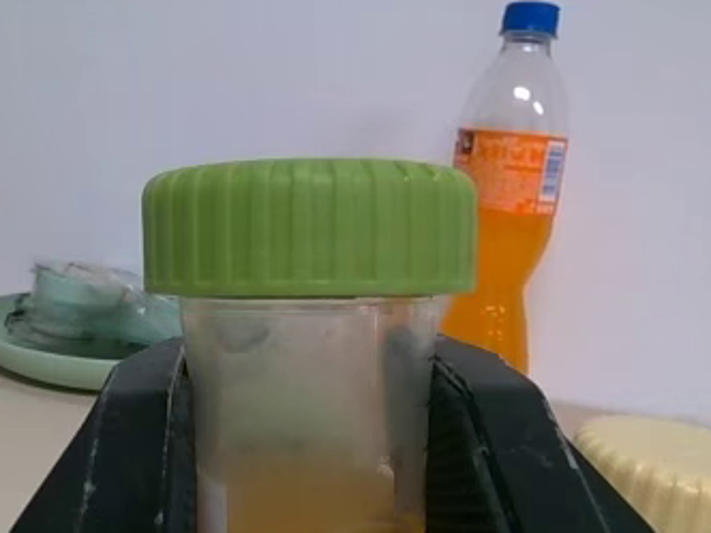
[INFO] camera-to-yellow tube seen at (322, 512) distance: 3.2 inches
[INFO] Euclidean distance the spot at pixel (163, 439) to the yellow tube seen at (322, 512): 0.8 inches
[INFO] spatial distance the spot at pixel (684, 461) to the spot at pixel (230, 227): 4.0 inches
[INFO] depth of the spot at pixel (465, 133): 20.3 inches
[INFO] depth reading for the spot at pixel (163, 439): 2.8 inches
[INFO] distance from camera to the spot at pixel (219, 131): 24.3 inches
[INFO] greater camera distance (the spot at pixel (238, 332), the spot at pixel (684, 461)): the spot at pixel (684, 461)
